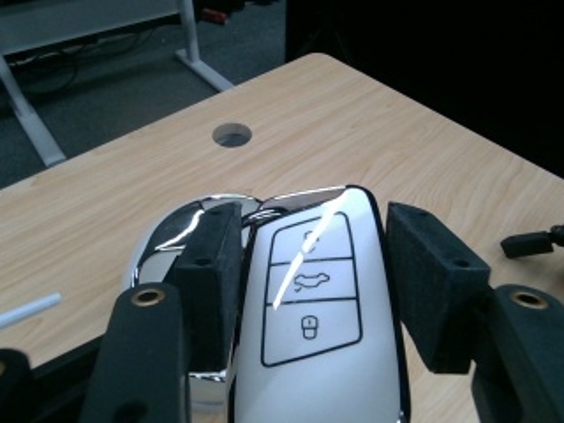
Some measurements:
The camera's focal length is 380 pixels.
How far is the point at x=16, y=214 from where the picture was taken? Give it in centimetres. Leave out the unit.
38.5
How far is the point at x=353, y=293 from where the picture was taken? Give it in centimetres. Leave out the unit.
8.5
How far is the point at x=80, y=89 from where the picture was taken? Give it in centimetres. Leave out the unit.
166.2
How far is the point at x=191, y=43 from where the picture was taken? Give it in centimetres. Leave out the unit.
171.2
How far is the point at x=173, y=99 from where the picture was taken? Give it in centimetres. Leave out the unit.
164.1
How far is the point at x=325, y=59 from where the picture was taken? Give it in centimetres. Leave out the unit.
61.5
